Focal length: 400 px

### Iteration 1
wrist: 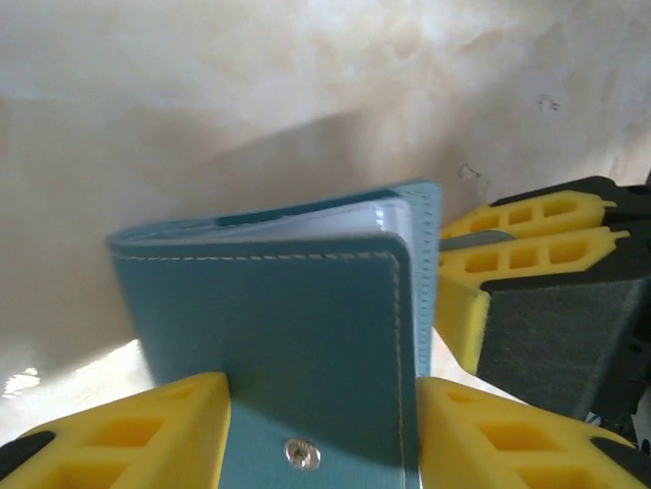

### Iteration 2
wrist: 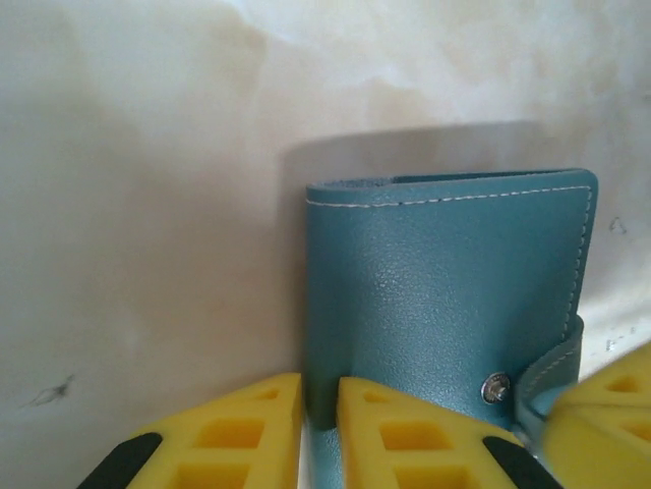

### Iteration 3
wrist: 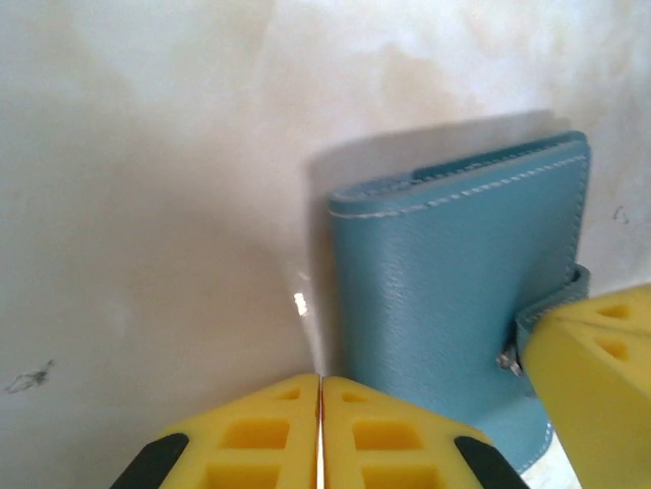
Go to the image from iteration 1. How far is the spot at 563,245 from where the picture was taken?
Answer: 0.115 meters
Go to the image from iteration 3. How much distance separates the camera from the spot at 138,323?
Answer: 0.071 meters
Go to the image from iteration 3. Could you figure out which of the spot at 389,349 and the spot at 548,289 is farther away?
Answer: the spot at 548,289
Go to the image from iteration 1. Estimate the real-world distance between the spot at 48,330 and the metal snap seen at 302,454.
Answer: 0.069 meters
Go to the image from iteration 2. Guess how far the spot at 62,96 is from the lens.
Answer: 0.062 meters
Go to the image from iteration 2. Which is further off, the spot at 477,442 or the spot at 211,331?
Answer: the spot at 211,331
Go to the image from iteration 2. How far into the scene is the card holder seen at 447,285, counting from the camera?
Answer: 0.090 meters
